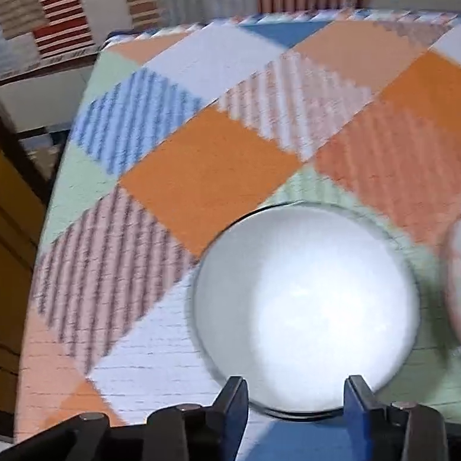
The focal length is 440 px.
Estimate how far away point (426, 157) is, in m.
0.371
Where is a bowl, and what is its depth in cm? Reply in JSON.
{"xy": [303, 295], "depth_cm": 25.1}
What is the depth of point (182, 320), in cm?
30.8
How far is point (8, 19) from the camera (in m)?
0.967
